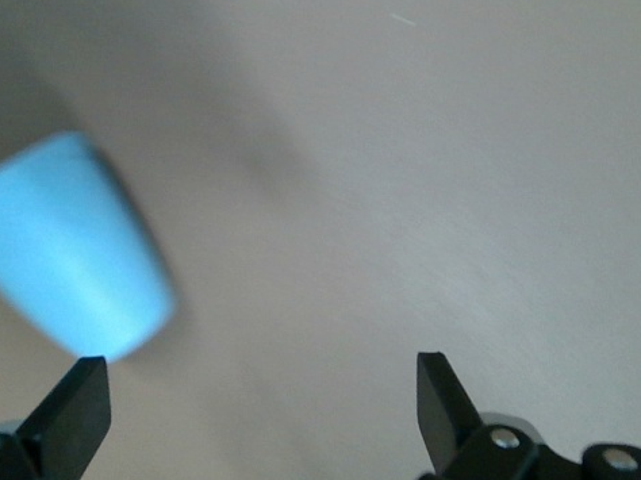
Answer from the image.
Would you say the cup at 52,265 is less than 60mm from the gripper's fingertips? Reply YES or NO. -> NO
